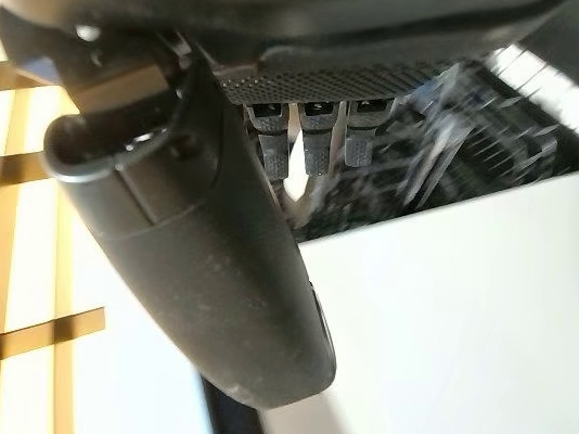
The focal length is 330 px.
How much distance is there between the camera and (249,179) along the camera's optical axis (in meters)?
0.063

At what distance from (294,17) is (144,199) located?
0.117 feet

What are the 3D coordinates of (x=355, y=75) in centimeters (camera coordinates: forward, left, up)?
(7.5, -1.5, 3.2)

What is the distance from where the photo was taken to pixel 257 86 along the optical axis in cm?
8.1

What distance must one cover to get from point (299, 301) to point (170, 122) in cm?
4.9

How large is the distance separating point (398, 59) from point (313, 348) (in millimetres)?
70

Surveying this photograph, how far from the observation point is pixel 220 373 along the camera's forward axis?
7.9 centimetres

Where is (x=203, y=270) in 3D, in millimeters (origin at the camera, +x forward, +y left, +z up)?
(62, 16, -10)

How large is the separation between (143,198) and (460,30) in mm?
56

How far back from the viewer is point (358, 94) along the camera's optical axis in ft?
0.283

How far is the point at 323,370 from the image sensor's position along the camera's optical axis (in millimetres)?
93

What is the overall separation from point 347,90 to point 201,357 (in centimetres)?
7.4

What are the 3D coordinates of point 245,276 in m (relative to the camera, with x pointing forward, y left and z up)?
(0.066, 0.009, -0.012)

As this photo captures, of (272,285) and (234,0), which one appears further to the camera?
(272,285)

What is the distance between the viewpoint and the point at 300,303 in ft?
0.258

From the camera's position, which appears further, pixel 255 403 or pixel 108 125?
pixel 255 403

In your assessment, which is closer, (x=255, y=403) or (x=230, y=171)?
(x=230, y=171)

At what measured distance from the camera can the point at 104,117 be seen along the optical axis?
51 mm

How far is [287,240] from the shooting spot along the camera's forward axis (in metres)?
0.076

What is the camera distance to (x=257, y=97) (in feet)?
0.285

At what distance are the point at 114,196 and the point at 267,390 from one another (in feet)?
0.206
